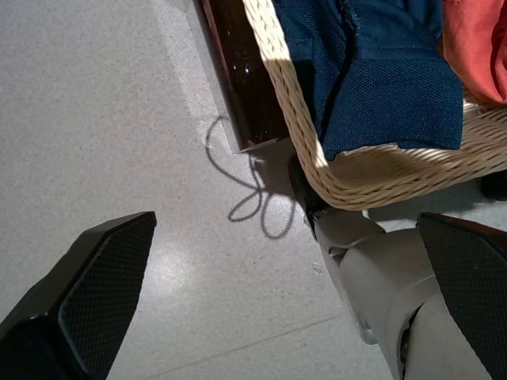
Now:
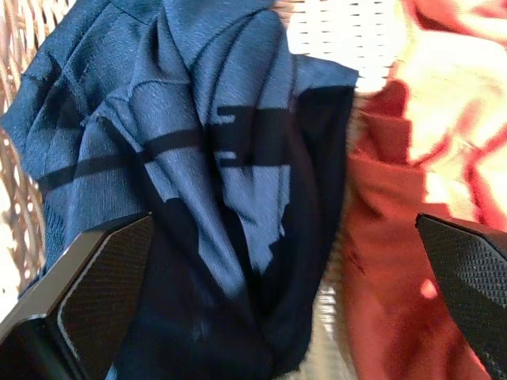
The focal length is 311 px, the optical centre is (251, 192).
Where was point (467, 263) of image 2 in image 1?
on the gripper
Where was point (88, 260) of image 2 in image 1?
on the gripper
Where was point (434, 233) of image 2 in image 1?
on the gripper
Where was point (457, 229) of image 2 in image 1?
on the gripper
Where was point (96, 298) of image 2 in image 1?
on the gripper
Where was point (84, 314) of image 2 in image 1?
on the gripper
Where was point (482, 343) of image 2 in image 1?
on the gripper
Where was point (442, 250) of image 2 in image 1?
on the gripper
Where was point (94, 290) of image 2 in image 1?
on the gripper
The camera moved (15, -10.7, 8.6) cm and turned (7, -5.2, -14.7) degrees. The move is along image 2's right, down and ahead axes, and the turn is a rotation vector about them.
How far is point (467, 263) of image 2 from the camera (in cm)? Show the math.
Match in image 1: it moves with the camera, so can't triangulate
Depth ~ 8.7 cm
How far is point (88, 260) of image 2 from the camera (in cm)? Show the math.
Match in image 1: it moves with the camera, so can't triangulate
Depth ~ 7.1 cm
